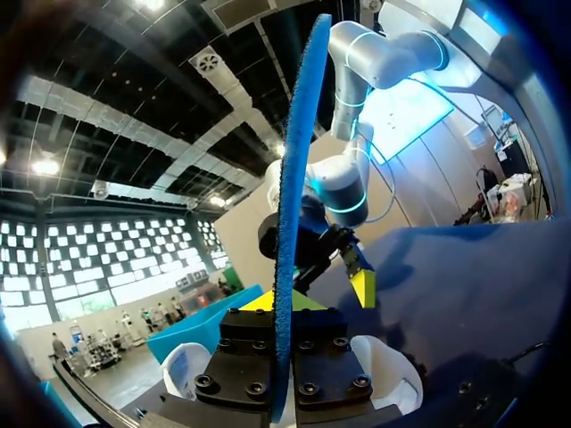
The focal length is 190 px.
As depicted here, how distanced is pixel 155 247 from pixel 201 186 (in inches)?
137.73

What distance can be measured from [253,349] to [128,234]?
861.5cm

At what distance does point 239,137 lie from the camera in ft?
22.005

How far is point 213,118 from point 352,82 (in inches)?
251.32

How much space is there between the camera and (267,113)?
242.28 inches

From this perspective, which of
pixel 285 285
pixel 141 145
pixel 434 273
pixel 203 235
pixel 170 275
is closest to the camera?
pixel 285 285

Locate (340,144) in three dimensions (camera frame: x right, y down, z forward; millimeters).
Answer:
(641, -839, 1969)

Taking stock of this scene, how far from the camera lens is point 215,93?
15.239ft

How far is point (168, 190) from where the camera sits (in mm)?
7278

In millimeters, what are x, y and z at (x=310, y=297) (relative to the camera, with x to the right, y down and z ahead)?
(94, 286, 639)

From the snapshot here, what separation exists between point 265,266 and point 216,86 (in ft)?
16.778

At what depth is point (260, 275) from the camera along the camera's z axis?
8.283ft

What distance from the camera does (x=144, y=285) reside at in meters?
5.464

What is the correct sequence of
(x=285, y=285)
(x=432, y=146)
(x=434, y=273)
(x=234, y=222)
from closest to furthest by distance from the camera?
1. (x=285, y=285)
2. (x=434, y=273)
3. (x=432, y=146)
4. (x=234, y=222)

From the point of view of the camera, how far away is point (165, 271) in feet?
21.514

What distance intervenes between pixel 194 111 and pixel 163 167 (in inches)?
100.13

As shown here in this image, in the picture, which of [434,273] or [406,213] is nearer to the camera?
[434,273]

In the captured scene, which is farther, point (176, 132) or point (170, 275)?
point (170, 275)

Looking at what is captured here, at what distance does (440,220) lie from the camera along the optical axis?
169.2cm

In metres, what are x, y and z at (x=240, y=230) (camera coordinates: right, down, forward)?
(-0.616, 0.169, 2.623)

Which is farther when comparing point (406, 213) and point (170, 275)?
point (170, 275)

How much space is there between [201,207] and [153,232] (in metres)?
2.740

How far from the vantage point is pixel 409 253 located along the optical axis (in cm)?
45.3
